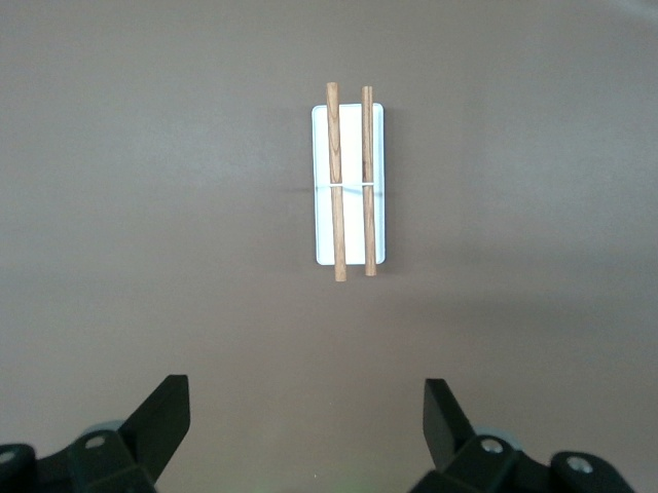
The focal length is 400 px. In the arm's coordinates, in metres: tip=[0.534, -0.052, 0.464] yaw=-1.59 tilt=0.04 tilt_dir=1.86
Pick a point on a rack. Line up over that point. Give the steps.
Rack: pixel (348, 185)
Where the gripper would land: (335, 273)
Offset right in the picture ≈ 0.017 m
Offset up in the picture ≈ 0.111 m
Picture right, in the arm's axes = (cos(yaw), sin(yaw)) = (cos(-1.59), sin(-1.59)) = (-0.019, -1.000)
Picture up, in the arm's axes = (-sin(yaw), cos(yaw)) = (1.000, -0.019)
Move = offset right · picture right + offset up · picture up = 0.017 · (-0.019, -1.000) + 0.111 · (1.000, -0.019) = (0.111, -0.019) m
Goal = tip + move = (0.534, -0.052) + (0.111, -0.019) = (0.645, -0.071) m
Distance to move = √(0.111² + (-0.019)²) = 0.113 m
Lined up before moving (within 0.02 m)? 0.113 ≥ 0.02, so no
